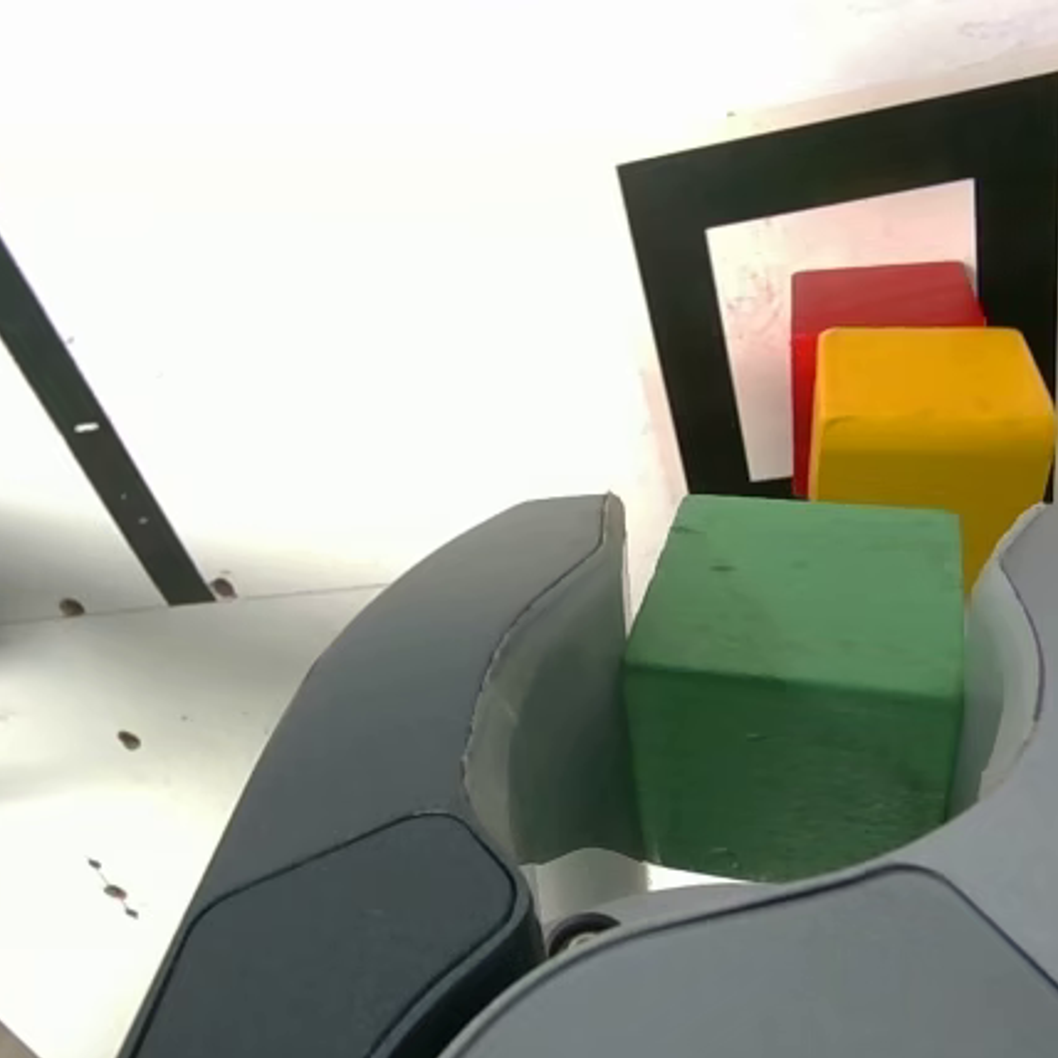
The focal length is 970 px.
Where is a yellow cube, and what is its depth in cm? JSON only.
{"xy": [933, 418], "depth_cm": 16.1}
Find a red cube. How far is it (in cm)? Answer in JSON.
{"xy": [893, 295], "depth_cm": 21.5}
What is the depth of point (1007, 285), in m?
0.228
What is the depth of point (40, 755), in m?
0.400
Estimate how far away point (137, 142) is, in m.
0.239
